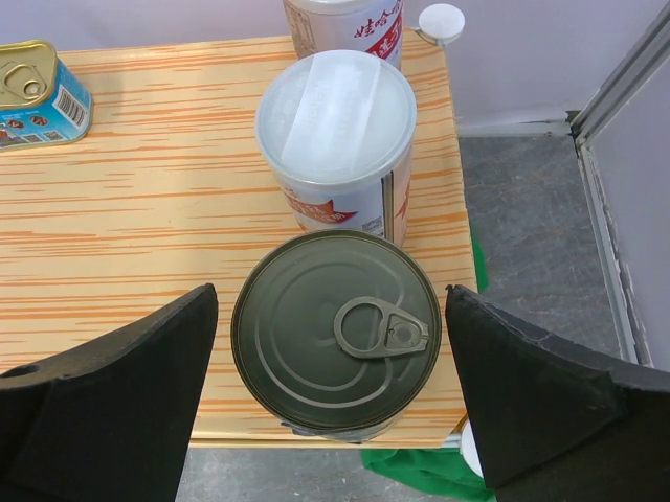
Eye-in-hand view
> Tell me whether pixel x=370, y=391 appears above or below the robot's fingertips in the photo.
Below.
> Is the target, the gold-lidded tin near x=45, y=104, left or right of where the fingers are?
Left.
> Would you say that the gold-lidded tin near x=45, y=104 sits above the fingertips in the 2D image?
Yes.
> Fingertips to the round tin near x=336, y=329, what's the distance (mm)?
~12 millimetres.
